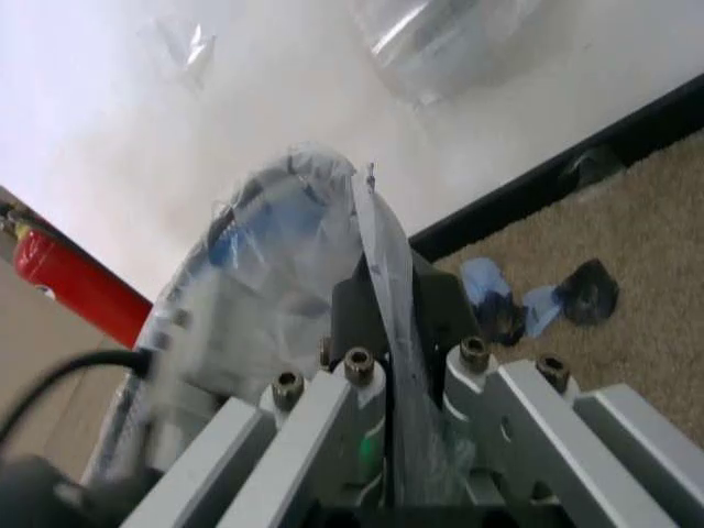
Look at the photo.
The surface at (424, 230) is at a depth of 53.4 cm.
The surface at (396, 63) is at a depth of 36.2 cm.
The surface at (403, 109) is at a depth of 42.5 cm.
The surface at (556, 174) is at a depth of 43.8 cm.
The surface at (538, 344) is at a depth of 40.5 cm.
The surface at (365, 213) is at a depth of 11.3 cm.
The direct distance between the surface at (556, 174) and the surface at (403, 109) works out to 19.9 cm.
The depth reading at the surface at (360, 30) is 36.0 cm.
